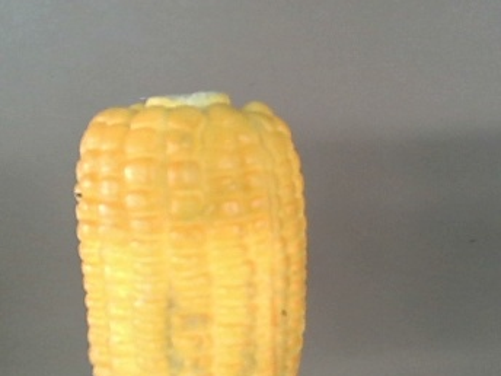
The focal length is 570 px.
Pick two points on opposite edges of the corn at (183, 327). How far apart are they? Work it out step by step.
Physical size ≈ 4.6 cm
Endpoints: (90, 331), (304, 323)
Size in pixels = √((304 - 90)² + (331 - 323)²) = 214 px
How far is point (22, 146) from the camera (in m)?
0.42
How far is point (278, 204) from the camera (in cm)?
11.6
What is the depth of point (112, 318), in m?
0.11
